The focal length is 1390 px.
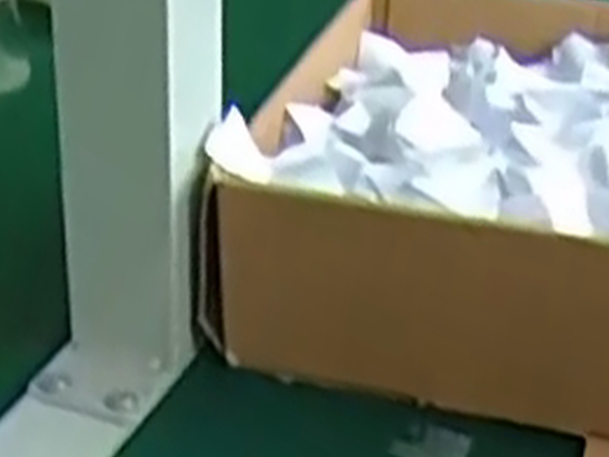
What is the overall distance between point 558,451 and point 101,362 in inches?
5.99

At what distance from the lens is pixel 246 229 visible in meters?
0.447

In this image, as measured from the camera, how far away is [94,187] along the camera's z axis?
447mm

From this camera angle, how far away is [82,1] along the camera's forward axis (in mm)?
415

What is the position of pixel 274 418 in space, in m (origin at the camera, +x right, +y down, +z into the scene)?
(-0.010, 0.062, 0.455)

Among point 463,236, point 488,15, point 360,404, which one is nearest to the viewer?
point 463,236

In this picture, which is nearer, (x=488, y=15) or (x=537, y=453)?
(x=537, y=453)

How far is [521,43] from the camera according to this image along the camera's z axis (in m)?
0.597

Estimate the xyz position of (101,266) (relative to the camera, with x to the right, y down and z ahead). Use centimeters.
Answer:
(-6.7, 1.3, 46.0)

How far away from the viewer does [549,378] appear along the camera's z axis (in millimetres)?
432

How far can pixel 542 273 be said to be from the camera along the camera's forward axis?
16.13 inches

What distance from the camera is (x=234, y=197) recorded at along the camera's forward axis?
441 mm

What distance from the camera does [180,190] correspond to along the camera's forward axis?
1.445ft

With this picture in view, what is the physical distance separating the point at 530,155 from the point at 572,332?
0.071m

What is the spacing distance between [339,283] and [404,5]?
7.53 inches

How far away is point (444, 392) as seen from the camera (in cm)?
45.1

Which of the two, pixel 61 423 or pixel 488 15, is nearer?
pixel 61 423

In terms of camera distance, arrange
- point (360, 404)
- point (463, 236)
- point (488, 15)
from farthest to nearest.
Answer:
point (488, 15) → point (360, 404) → point (463, 236)

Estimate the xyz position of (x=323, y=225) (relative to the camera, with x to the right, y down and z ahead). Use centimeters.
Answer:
(0.6, -0.1, 43.4)

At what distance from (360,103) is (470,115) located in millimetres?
44

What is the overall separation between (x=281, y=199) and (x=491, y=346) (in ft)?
0.262

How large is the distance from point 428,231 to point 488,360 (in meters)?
0.048
